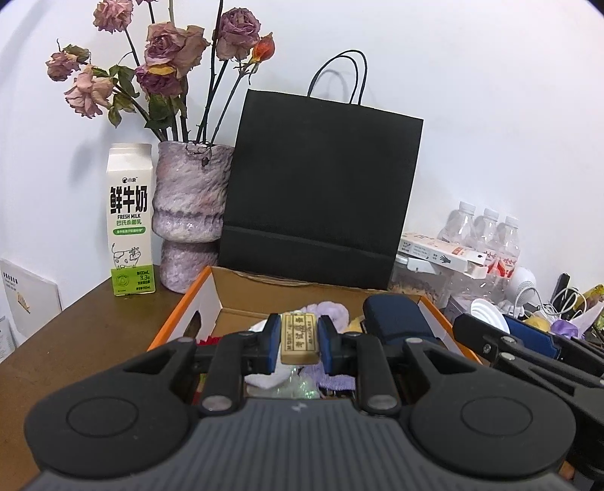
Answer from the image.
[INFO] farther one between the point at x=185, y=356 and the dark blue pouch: the dark blue pouch
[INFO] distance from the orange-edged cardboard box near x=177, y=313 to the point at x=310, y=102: 31.1 centimeters
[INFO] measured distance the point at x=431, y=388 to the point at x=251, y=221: 35.5 centimeters
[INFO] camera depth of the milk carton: 35.7 centimeters
